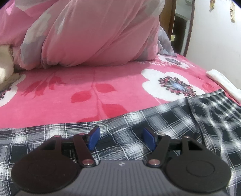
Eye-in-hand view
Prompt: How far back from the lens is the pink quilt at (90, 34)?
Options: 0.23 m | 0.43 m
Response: 0.23 m

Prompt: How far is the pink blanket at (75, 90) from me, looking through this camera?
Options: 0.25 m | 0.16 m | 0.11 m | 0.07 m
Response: 0.25 m

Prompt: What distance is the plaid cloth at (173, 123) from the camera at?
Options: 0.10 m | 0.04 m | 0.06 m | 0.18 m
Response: 0.18 m

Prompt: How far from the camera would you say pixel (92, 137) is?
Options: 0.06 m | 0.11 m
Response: 0.11 m

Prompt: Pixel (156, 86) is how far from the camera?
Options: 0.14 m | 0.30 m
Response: 0.30 m

